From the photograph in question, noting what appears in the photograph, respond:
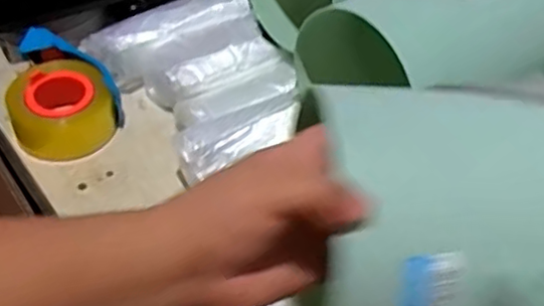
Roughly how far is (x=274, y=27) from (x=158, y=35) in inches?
5.41

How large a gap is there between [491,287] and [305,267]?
91 mm

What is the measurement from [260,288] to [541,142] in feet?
0.570

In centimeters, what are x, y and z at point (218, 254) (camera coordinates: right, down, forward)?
(-2.4, 4.6, 29.6)

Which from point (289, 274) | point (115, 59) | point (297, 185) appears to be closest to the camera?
point (297, 185)

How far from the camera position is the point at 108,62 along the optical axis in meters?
0.750

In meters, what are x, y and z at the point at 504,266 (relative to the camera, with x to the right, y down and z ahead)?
(0.114, 0.055, 0.320)

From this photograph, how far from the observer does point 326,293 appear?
319 millimetres

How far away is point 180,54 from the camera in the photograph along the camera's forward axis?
77.2 cm

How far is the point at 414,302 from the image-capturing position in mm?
318

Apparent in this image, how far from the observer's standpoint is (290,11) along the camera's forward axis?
0.735m

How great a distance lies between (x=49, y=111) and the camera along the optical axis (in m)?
0.682

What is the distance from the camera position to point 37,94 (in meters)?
0.690

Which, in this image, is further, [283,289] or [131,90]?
[131,90]

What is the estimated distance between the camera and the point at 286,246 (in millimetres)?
308

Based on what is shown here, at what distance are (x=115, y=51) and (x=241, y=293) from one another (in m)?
0.494

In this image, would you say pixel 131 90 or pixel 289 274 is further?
pixel 131 90

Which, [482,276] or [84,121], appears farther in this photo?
[84,121]

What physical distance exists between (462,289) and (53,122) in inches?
18.76

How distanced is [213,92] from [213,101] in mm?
13

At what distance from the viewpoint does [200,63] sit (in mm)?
709

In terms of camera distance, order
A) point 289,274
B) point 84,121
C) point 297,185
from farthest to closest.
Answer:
point 84,121 → point 289,274 → point 297,185

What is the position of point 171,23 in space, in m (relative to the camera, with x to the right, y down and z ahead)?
(-0.121, -0.156, 0.774)
